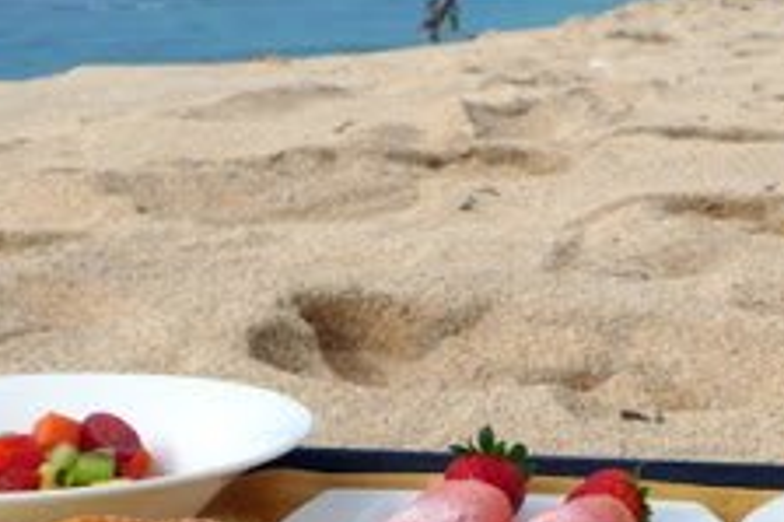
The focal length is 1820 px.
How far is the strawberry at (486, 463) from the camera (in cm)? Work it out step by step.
Edge pixels: (452, 446), (529, 481)
Real size ≈ 3.2 cm
Size in the image = √((529 - 452)² + (481 - 446)²) = 85 px
Depth = focal length · real size / size in the image = 1820 · 3.2 / 85 = 68.5 cm
